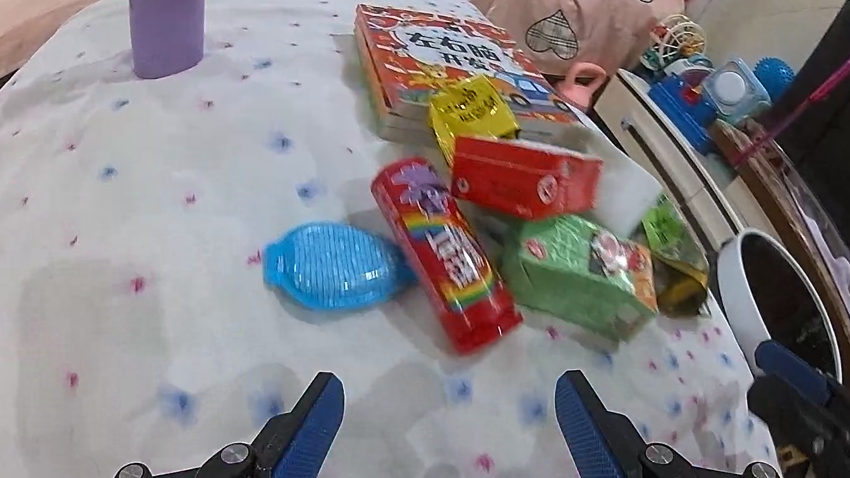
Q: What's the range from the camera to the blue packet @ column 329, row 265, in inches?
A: 6.3 in
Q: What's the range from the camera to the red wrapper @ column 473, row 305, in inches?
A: 6.2 in
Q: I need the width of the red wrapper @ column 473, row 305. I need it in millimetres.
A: 29 mm
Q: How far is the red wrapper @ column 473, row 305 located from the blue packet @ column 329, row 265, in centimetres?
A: 6.2 cm
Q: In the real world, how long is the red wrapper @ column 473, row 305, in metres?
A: 0.089 m
